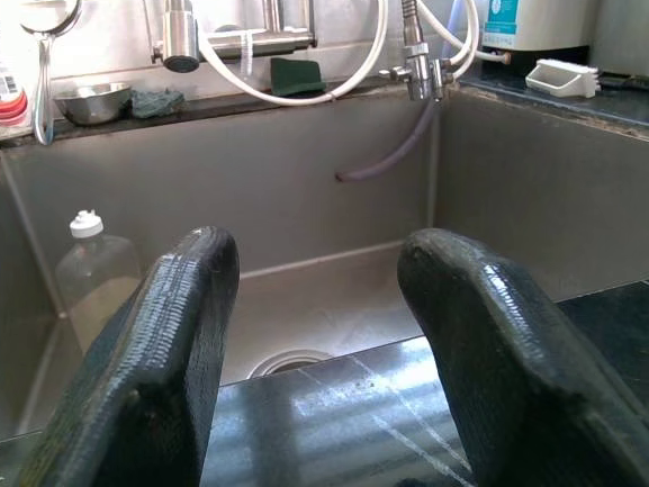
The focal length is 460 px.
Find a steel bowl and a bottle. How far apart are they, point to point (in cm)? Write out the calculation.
Steel bowl: at (88, 105), depth ≈ 47.2 cm
Bottle: at (98, 273), depth ≈ 44.0 cm
Difference in the image plane ≈ 17.3 cm
Depth difference = 47.2 - 44.0 = 3.2 cm
Total distance = √(difference in the image plane² + depth difference²) = √(17.3² + 3.2²) = 17.6 cm
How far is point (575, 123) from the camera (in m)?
0.38
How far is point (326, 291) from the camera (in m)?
0.57
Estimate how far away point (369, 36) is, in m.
0.57
